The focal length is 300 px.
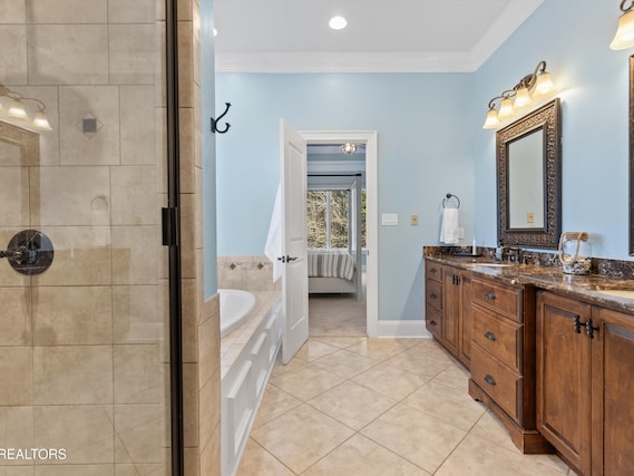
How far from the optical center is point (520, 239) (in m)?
2.35

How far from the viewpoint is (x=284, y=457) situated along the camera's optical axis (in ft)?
4.86

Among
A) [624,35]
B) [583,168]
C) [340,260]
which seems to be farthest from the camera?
[340,260]

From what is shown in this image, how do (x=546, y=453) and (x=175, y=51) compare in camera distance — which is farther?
(x=546, y=453)

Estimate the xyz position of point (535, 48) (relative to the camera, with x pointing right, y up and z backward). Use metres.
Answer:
(1.62, 1.41, -2.22)

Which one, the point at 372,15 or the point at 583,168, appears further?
the point at 372,15

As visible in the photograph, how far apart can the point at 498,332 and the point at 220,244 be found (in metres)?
2.58

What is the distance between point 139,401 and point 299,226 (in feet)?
6.90

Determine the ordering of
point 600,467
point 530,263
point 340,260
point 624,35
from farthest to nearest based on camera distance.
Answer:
point 340,260 > point 530,263 > point 624,35 > point 600,467

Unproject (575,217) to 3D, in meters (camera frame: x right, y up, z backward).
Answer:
(1.61, 0.13, -1.86)

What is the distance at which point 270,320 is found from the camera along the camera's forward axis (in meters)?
2.46

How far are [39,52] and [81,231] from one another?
46cm

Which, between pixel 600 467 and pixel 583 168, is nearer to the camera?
pixel 600 467

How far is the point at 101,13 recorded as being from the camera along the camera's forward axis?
0.86 meters

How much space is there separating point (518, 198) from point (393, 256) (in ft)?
3.99

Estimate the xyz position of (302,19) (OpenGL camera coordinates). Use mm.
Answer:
(-118, 1840, -2561)

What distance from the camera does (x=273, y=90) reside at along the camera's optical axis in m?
3.13

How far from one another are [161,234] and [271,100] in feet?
8.61

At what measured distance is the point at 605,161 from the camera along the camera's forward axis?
5.41 ft

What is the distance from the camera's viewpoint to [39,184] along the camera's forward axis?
798mm

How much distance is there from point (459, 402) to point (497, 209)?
1.70 metres

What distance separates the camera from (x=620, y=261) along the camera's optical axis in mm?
1550

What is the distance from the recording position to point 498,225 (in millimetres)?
2699
